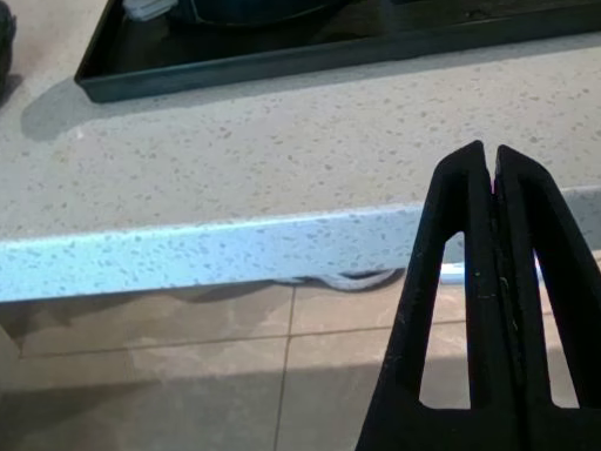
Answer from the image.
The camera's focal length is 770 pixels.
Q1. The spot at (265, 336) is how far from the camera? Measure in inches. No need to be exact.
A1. 58in

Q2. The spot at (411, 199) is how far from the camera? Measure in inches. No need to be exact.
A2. 13in

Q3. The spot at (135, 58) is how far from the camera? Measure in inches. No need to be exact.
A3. 19in

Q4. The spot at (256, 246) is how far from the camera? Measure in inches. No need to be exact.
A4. 14in

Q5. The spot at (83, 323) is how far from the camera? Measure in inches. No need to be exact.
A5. 63in

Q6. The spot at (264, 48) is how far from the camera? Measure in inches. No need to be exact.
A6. 18in

